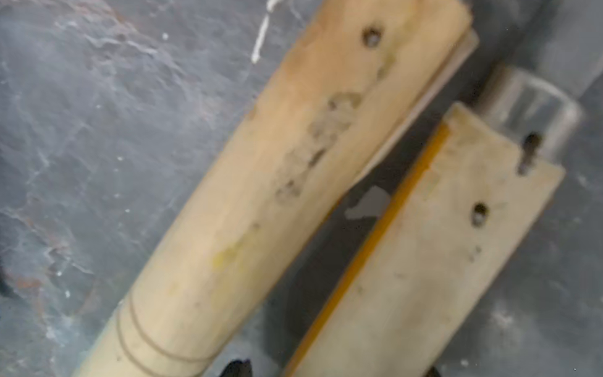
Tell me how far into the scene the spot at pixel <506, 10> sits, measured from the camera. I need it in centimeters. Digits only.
6.8
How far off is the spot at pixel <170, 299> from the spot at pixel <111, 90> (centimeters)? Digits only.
4.6
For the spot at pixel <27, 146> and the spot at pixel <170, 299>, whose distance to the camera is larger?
spot at pixel <27, 146>
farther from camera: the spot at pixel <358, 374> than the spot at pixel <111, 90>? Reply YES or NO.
NO.
